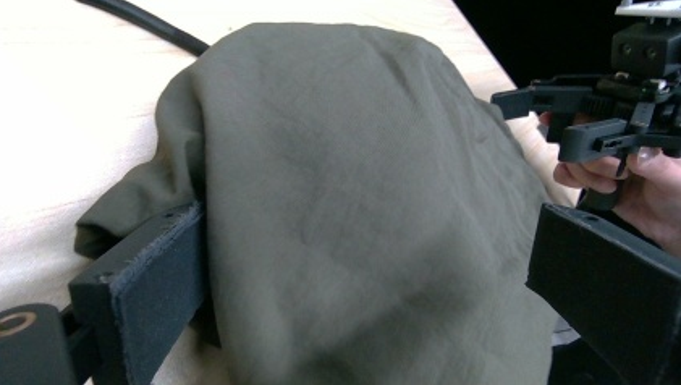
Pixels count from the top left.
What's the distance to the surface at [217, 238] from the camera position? ~8.0 centimeters
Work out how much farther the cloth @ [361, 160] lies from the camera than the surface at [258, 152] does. ~2.0 centimeters
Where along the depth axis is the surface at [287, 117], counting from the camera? ~9.8 centimeters
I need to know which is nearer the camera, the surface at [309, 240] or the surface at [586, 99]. The surface at [309, 240]
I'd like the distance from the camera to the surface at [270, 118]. ~9.6 centimeters
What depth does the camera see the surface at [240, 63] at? ~11.5 centimeters
